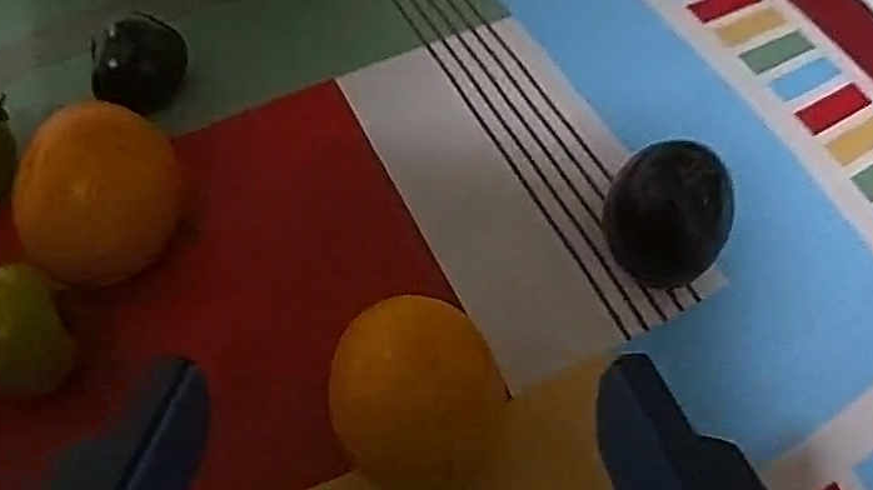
Sweeping your eyes across this photo in one direction, from which side, right or left, should you start so that the dark plum is seen before the small orange at (415,393)?
=> right
Moving rightward in the image from the small orange at (415,393), is the gripper heading toward or away from the dark plum?
=> toward
